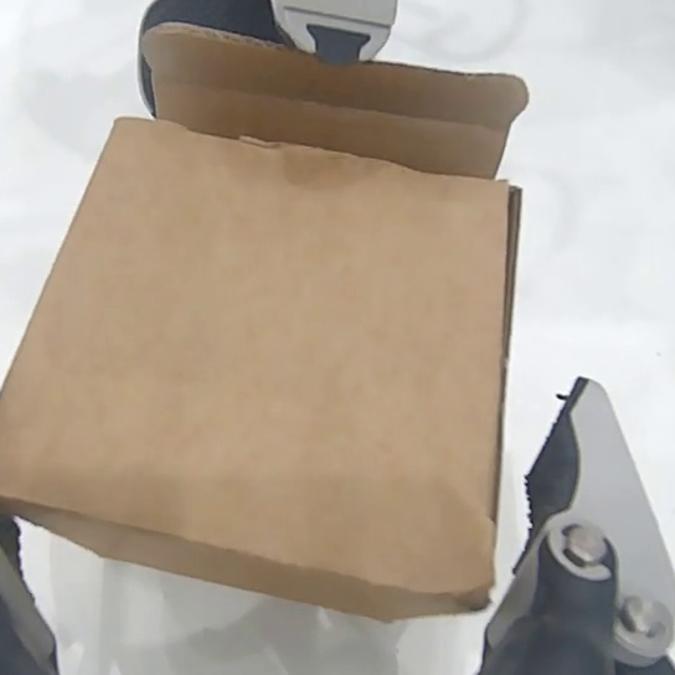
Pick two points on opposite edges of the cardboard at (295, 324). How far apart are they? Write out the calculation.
Actual size ≈ 8.4 cm
Edge pixels: (45, 285), (506, 357)
Apparent size = √((506 − 45)² + (357 − 285)²) = 467 px
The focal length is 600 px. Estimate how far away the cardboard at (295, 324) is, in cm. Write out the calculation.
Distance from the camera = focal length × actual size ÷ apparent size = 600 × 8.4 ÷ 467 = 10.8 cm
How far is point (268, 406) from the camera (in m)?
0.10
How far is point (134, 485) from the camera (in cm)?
9.2
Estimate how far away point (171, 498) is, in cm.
9.1
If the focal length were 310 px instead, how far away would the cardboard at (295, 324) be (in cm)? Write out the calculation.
Distance from the camera = focal length × actual size ÷ apparent size = 310 × 8.4 ÷ 467 = 5.6 cm
